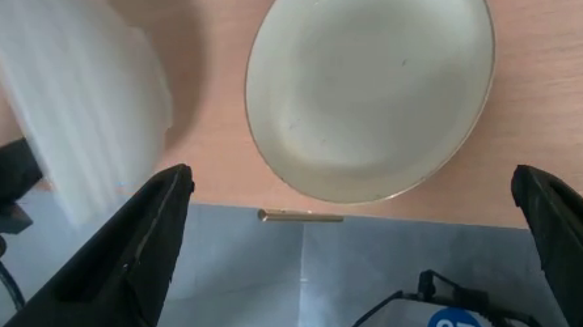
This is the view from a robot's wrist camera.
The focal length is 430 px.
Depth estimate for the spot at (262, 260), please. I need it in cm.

104.2 centimeters.

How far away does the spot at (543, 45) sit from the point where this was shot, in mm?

I'd say 212 millimeters.

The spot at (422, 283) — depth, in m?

It's roughly 0.793 meters from the lens.

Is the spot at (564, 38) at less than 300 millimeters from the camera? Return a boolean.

true

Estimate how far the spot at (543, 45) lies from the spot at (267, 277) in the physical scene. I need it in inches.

Estimated: 37.1 inches.

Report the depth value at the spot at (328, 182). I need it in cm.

That's 24.2 centimeters.

